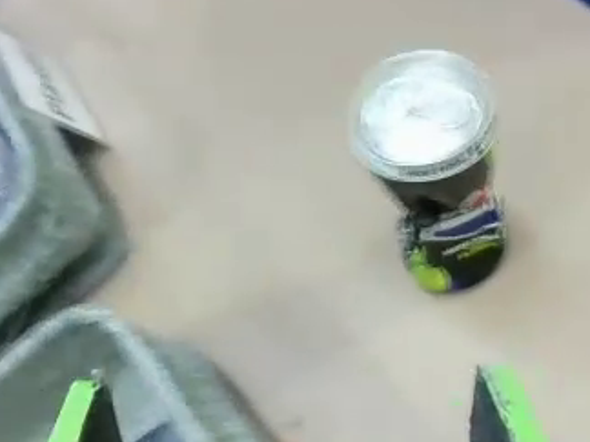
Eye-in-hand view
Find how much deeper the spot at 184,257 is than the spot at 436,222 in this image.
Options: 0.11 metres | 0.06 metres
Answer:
0.11 metres
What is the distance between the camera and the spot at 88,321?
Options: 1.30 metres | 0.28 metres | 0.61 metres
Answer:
0.28 metres
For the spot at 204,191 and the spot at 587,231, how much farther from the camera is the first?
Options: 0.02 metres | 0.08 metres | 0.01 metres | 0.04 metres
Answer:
0.08 metres
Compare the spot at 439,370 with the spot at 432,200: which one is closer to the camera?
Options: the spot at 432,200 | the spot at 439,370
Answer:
the spot at 432,200
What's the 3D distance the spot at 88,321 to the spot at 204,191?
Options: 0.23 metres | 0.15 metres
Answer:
0.15 metres
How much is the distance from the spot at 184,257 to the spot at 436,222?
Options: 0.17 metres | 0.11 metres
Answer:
0.17 metres
